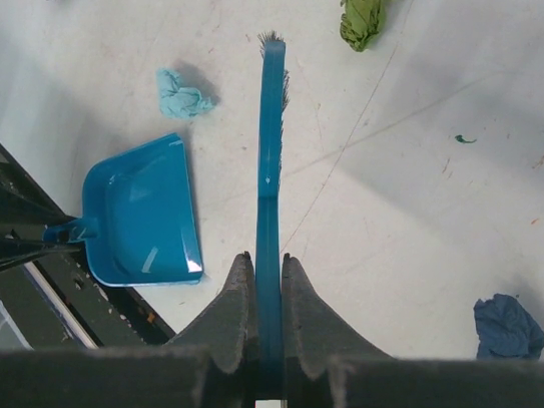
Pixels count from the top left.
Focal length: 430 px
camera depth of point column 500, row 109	0.258 m
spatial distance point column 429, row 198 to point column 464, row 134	0.045 m
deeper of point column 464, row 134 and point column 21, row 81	point column 21, row 81
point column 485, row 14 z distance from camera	0.265 m
